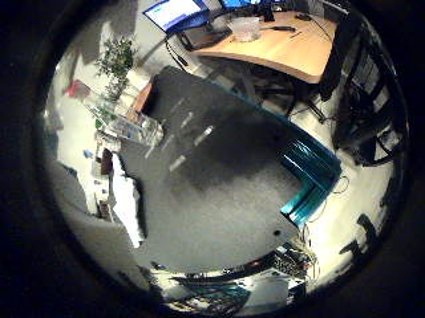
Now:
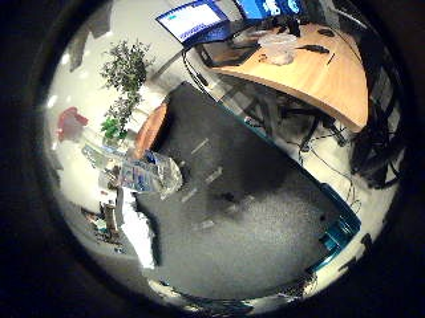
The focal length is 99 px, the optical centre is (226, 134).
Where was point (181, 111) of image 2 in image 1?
[166, 86]
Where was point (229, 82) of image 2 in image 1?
[209, 65]
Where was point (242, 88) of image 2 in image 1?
[222, 70]
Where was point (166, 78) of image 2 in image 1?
[151, 65]
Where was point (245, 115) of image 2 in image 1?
hidden
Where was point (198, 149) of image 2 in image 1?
[177, 107]
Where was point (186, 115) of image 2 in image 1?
[169, 89]
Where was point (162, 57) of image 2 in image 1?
[147, 45]
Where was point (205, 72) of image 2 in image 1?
[186, 56]
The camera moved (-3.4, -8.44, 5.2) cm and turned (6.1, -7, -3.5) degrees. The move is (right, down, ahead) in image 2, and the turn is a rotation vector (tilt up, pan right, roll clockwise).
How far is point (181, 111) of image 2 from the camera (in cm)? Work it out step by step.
Same point in image 1: (166, 86)
Lens distortion: too large to triangulate
Estimated depth ≈ 33.6 cm
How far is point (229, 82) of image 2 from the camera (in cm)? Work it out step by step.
Same point in image 1: (209, 65)
Lens distortion: too large to triangulate
Estimated depth ≈ 76.1 cm
